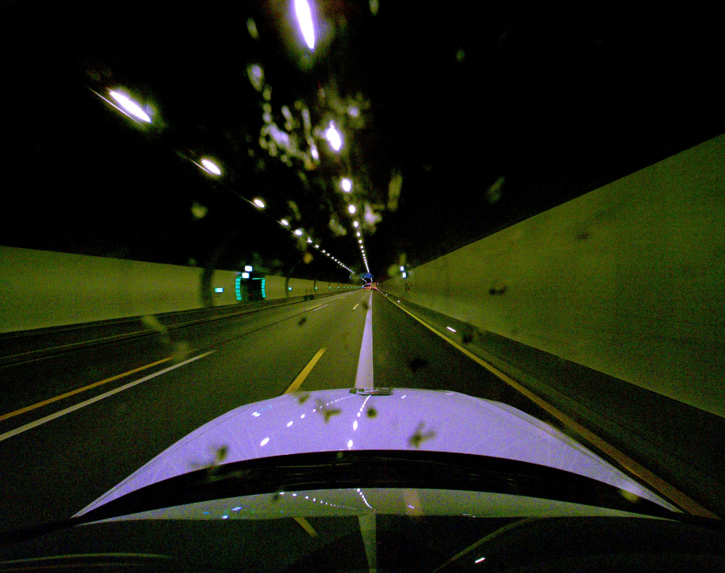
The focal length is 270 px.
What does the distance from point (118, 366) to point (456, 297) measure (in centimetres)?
1133

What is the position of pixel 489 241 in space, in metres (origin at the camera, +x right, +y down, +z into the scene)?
(3.88, -1.38, 8.67)

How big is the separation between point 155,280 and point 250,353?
46.3 feet

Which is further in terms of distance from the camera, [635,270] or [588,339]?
[588,339]

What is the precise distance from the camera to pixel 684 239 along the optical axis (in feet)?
11.1

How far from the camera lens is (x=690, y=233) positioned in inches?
131

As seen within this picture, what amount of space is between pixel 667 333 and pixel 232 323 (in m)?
12.9

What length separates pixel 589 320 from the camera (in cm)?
478

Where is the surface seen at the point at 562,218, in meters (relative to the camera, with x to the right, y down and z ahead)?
(3.88, -1.29, 5.39)

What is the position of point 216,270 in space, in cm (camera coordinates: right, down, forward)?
(-1235, -116, 2222)

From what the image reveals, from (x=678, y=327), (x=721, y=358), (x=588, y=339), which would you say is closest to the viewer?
(x=721, y=358)

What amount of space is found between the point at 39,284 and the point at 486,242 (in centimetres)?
1677

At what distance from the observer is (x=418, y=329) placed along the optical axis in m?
9.54

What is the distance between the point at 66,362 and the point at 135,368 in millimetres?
1900

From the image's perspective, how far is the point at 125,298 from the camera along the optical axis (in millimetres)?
14200

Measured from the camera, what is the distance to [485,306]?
29.8 ft

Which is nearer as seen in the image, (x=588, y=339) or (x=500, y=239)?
(x=588, y=339)

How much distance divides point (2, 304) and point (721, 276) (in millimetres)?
17915

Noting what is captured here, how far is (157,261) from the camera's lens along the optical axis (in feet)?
52.8

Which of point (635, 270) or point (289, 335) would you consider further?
point (289, 335)

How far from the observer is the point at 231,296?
24.9m

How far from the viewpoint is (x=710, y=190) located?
10.1ft

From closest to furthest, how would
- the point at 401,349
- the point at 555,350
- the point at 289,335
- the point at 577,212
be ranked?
1. the point at 577,212
2. the point at 555,350
3. the point at 401,349
4. the point at 289,335
